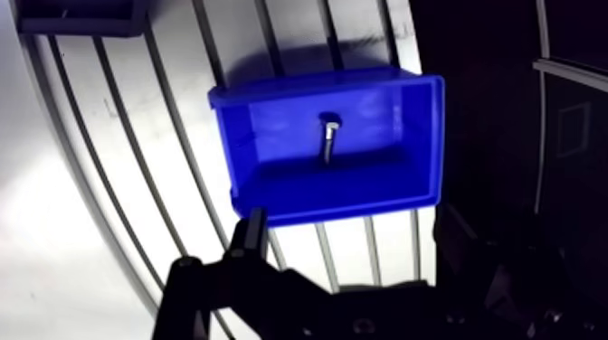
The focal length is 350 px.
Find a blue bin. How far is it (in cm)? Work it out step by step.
Pixel: (381, 176)
Endpoints: (226, 158), (443, 132)
Size in pixels = √((443 − 226)² + (158 − 132)²) = 219 px
Actual size ≈ 17.0 cm
Depth = focal length × actual size / size in pixels = 350 × 17.0 / 219 = 27.2 cm
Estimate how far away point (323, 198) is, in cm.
27.7
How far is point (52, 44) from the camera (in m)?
0.26
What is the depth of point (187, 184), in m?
0.33
